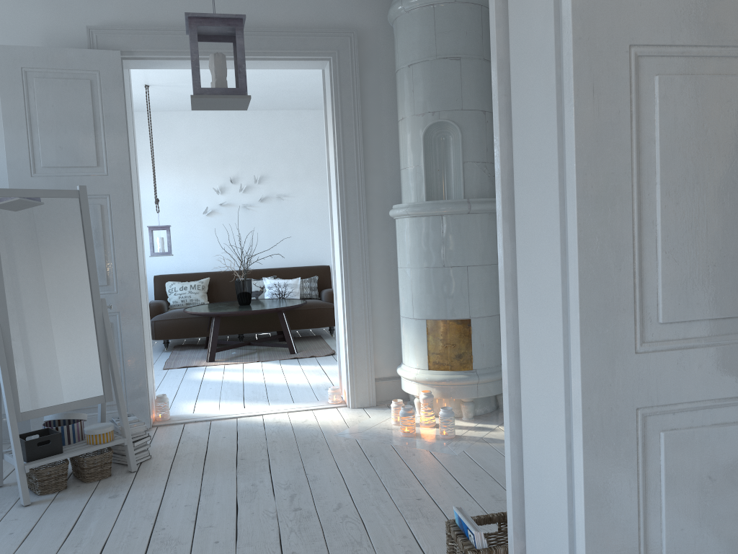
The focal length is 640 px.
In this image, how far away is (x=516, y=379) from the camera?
1.63m

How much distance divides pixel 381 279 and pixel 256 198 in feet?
13.5

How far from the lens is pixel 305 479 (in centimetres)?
308

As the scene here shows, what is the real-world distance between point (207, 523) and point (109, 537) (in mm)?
386

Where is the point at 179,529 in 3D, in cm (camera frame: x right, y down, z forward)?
(-77, 98, 261)

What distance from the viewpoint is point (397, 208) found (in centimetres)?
399

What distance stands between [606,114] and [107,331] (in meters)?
2.86

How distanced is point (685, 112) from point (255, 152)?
23.6ft

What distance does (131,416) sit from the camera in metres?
3.51

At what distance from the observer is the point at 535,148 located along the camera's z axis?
55.7 inches

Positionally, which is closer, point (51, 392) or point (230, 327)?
point (51, 392)

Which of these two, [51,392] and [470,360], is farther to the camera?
[470,360]

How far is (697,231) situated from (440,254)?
2543mm

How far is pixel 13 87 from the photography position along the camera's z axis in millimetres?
3673

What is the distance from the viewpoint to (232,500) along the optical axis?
9.44ft

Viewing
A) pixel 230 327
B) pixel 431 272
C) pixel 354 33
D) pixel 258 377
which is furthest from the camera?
pixel 230 327

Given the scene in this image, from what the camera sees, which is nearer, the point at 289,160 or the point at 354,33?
the point at 354,33

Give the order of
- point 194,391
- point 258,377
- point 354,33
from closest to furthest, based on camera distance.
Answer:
1. point 354,33
2. point 194,391
3. point 258,377

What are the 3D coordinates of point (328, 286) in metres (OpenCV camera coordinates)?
(-0.51, -0.03, 8.04)

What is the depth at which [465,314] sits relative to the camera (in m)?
3.84

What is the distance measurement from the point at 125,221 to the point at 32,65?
101 cm

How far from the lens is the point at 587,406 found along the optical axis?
1.27 meters

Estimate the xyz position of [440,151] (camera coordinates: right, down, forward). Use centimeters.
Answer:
(44, -85, 394)
